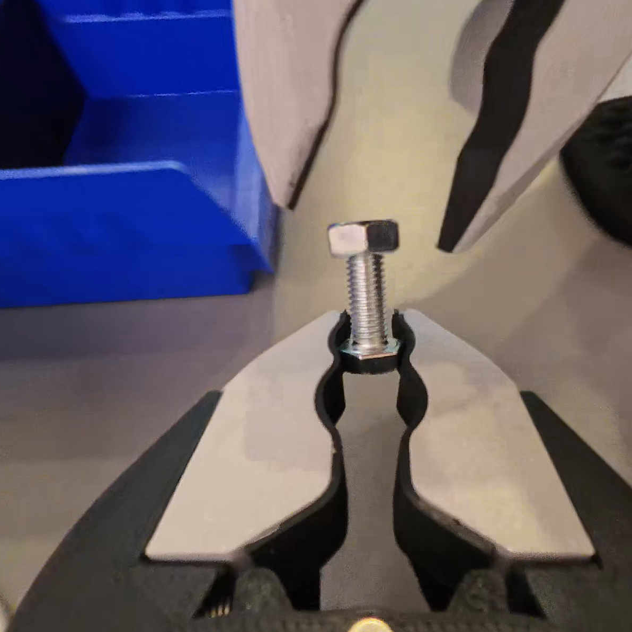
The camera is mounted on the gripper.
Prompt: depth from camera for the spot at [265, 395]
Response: Its depth is about 9.3 cm.

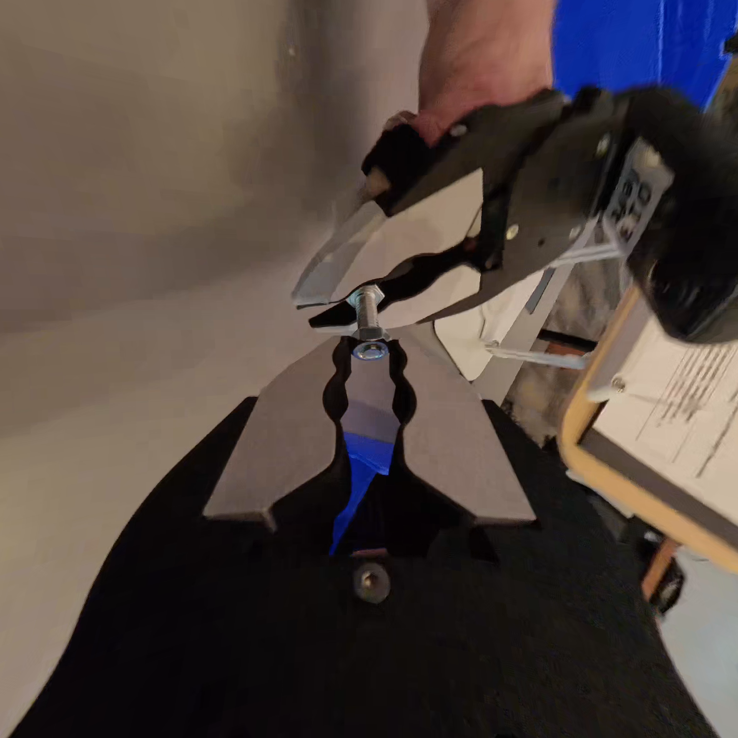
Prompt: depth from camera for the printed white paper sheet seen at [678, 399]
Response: Its depth is about 26.9 cm.

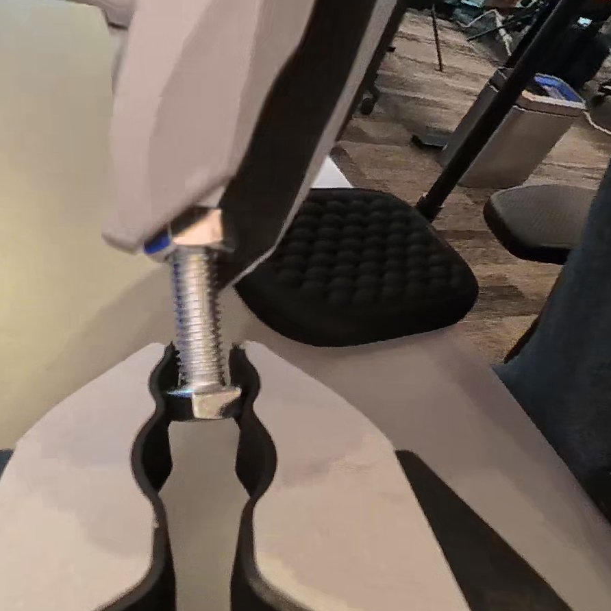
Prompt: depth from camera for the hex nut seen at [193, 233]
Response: Its depth is about 10.1 cm.

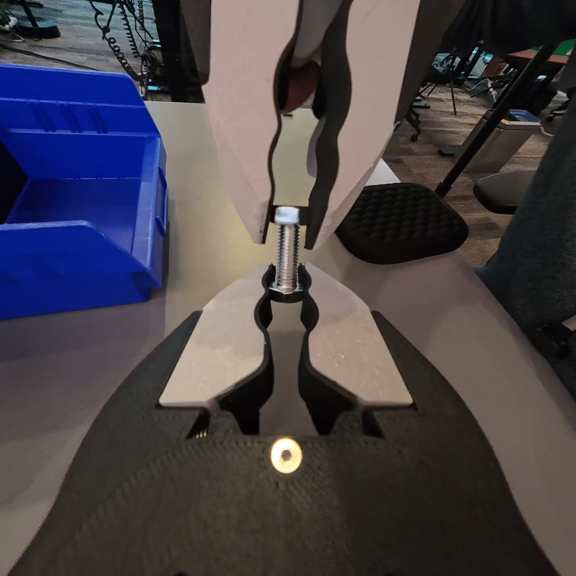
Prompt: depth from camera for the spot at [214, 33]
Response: Its depth is about 7.4 cm.

